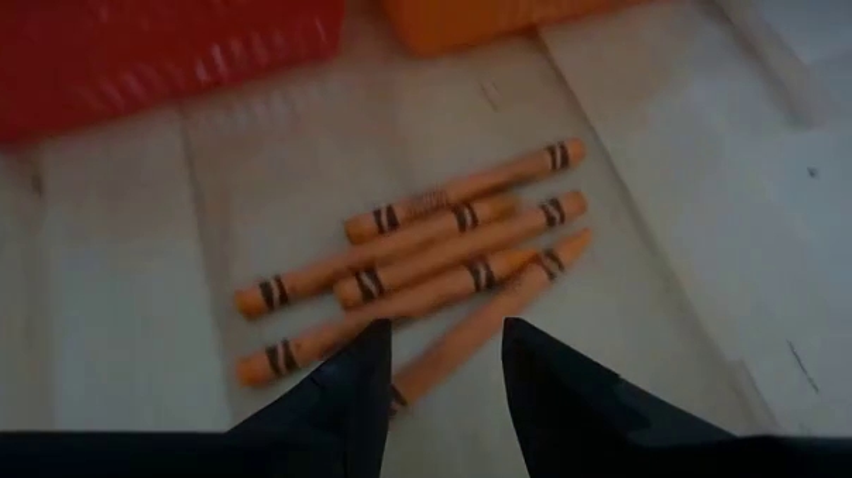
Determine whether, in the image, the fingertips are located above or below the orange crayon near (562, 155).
below
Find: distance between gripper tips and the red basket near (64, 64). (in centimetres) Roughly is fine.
13
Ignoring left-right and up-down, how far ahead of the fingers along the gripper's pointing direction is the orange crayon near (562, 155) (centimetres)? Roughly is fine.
6
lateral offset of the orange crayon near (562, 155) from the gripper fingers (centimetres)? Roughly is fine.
4 to the right
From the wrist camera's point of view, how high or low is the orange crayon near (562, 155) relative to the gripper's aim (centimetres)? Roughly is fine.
3 up
